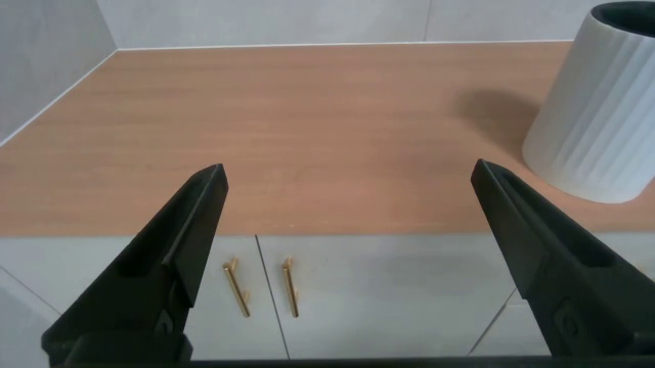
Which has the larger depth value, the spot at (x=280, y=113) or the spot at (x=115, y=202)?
The spot at (x=280, y=113).
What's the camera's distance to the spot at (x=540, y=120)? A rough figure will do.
0.42 m.
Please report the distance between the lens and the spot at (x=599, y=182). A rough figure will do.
0.38 m.
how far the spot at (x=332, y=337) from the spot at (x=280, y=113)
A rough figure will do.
0.44 m.
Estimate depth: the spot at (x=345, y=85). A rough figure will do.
0.66 m.
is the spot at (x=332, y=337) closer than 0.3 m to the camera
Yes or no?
No.
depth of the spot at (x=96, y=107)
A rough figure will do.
0.62 m.
